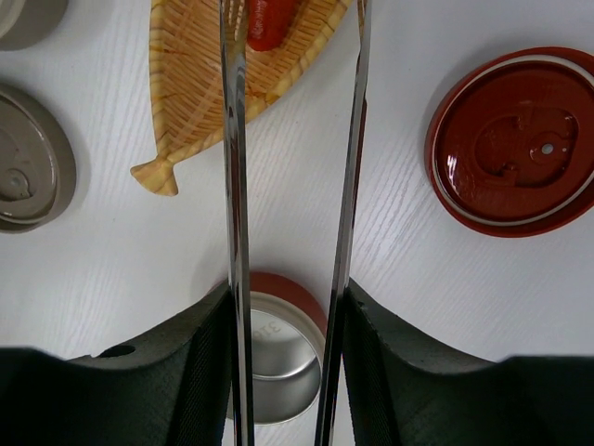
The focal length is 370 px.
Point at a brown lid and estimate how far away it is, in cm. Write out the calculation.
Pixel: (38, 171)
Edge pixels: (38, 103), (38, 225)
Apparent span = 225 − 103 = 122 px
Actual span ≈ 9.8 cm
Depth = focal length × actual span / apparent span = 370 × 9.8 / 122 = 29.7 cm
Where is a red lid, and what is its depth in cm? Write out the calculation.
Pixel: (510, 137)
Edge pixels: (510, 55), (510, 236)
Apparent span = 236 − 55 = 181 px
Actual span ≈ 11.5 cm
Depth = focal length × actual span / apparent span = 370 × 11.5 / 181 = 23.5 cm
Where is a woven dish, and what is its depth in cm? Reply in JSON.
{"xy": [187, 87], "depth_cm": 22.8}
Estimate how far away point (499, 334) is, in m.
0.292
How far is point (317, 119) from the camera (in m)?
0.249
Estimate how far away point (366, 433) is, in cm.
8.2
